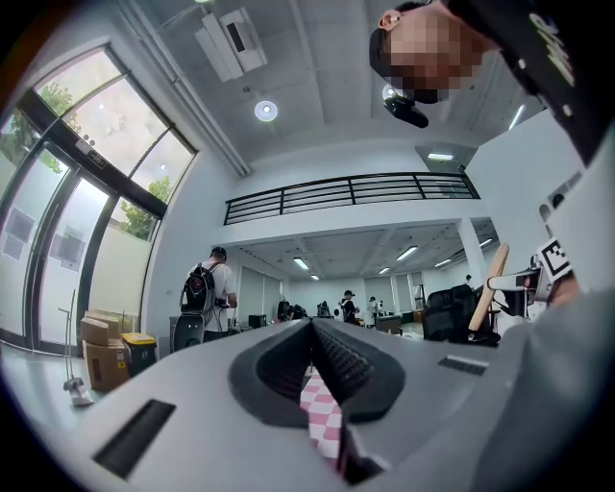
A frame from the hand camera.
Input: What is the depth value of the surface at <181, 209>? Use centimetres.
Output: 223
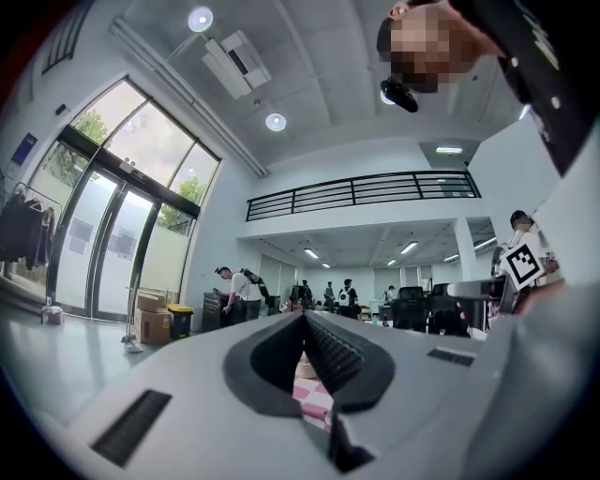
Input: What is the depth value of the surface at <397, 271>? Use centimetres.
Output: 563
